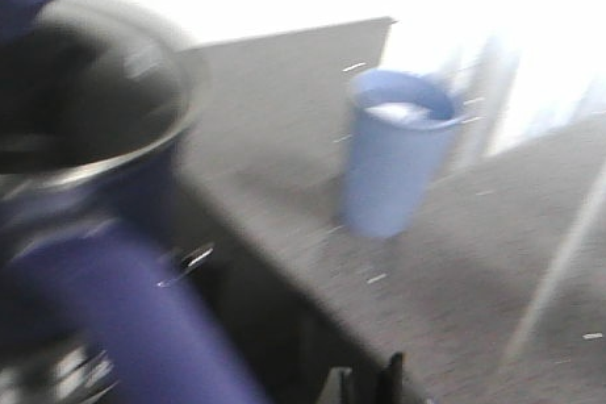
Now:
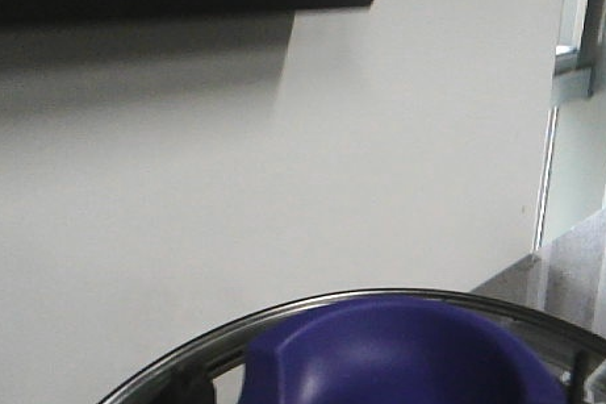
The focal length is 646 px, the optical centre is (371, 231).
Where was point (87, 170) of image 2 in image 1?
out of view
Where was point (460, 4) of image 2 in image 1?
out of view
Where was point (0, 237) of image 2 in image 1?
out of view
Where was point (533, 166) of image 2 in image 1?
out of view
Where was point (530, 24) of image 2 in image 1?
out of view
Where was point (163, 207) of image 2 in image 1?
out of view
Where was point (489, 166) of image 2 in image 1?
out of view
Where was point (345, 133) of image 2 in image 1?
out of view
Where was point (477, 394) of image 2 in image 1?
moved
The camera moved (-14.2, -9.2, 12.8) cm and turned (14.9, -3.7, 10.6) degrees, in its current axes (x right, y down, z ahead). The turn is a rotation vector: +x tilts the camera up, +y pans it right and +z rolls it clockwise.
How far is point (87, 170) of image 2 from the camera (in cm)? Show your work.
In image 1: out of view, so can't triangulate
Estimated depth ≈ 34.8 cm
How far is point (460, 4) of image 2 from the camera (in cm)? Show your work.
In image 1: out of view, so can't triangulate
Estimated depth ≈ 54.4 cm
